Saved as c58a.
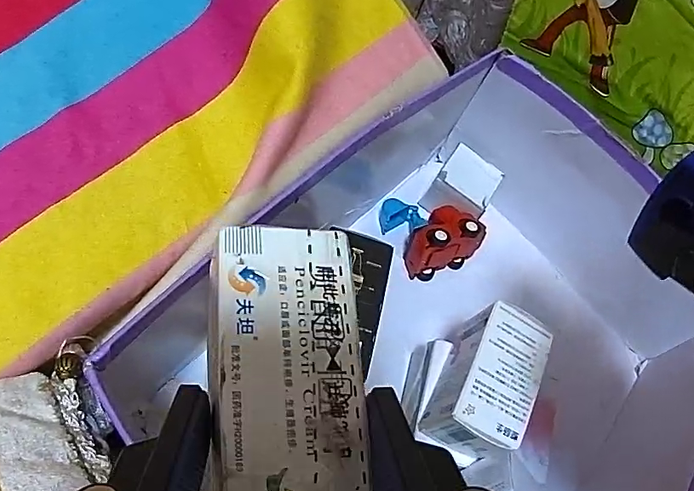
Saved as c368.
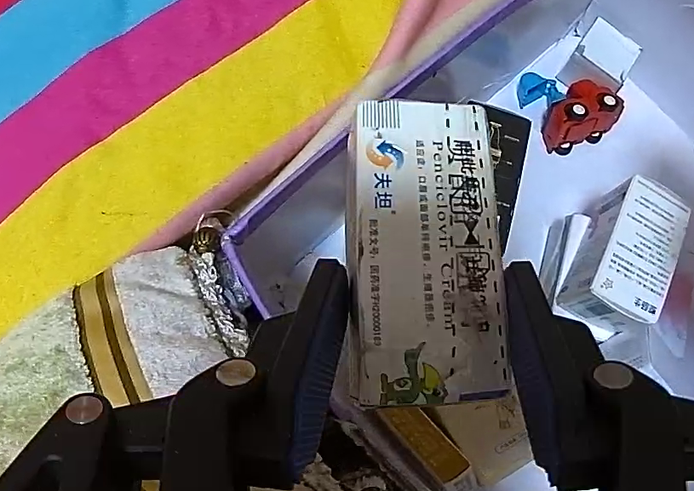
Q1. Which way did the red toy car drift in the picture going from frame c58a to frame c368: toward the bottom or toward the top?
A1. Toward the top

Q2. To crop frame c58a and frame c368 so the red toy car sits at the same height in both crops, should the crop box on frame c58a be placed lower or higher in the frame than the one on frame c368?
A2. Lower

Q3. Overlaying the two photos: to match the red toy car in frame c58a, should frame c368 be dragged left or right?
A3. Left

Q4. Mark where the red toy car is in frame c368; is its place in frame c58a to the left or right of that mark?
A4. Left

